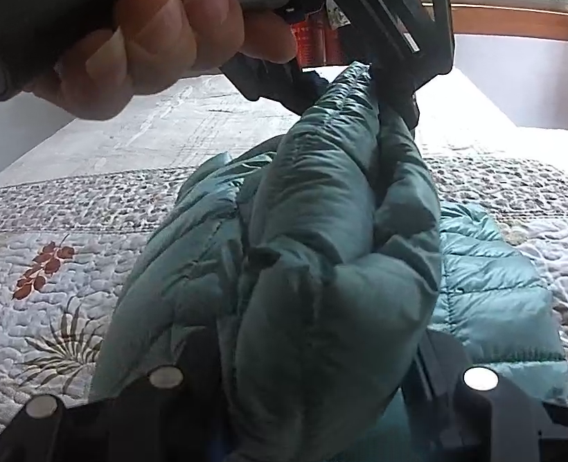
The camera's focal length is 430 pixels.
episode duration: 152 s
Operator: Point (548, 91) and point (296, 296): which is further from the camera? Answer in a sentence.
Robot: Between point (548, 91) and point (296, 296), the more distant from the lens is point (548, 91).
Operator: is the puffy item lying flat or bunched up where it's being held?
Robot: bunched up
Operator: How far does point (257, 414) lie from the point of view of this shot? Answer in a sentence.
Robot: As far as I can tell, point (257, 414) is 0.079 m from the camera.
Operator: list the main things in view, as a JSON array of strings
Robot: ["green puffer jacket", "quilted bedspread", "black gripper", "human hand"]
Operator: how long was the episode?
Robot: 152 s
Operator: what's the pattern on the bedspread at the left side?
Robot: It has reddish-brown and dark leaf or plant motifs on a pale quilted background.
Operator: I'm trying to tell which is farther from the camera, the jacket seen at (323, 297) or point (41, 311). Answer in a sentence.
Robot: Of the jacket seen at (323, 297) and point (41, 311), the camera is farther from point (41, 311).
